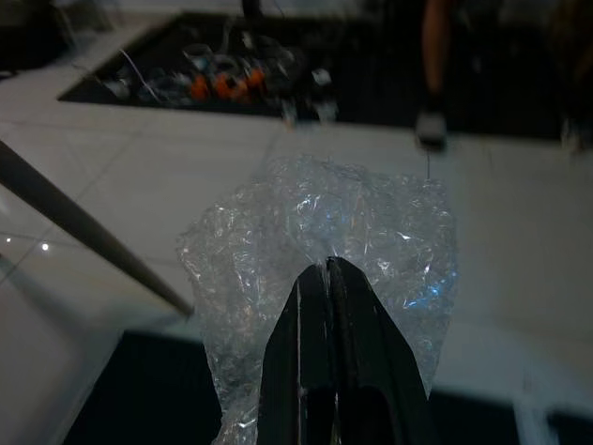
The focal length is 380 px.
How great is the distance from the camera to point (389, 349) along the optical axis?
7.8 centimetres

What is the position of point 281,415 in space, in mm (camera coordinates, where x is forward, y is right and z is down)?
(66, -3, 33)

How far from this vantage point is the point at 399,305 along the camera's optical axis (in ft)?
0.399

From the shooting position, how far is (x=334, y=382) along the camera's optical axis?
71 mm

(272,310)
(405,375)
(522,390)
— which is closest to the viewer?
(405,375)

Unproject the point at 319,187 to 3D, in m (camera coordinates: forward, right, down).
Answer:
(0.137, 0.008, -0.013)

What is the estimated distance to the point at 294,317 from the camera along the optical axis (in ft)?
0.281

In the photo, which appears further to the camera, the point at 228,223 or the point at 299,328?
the point at 228,223

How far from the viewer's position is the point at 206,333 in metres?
0.128

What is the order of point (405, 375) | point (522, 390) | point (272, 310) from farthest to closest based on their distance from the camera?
point (522, 390) > point (272, 310) > point (405, 375)

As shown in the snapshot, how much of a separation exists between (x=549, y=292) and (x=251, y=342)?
3.319 ft

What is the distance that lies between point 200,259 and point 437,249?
0.083 meters

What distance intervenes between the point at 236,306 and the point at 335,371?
0.059 m

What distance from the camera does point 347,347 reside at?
7.6 cm

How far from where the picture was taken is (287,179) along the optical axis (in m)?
0.139

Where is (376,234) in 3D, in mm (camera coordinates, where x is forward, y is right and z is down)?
(128, 27, 4)

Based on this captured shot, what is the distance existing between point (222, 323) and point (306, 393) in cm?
6.6

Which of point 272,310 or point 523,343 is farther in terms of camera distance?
point 523,343

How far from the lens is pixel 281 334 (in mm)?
83

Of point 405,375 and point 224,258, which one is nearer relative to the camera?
point 405,375

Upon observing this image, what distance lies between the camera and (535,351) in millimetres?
832

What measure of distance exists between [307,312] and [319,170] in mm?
70

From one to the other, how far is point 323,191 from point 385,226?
2.5cm
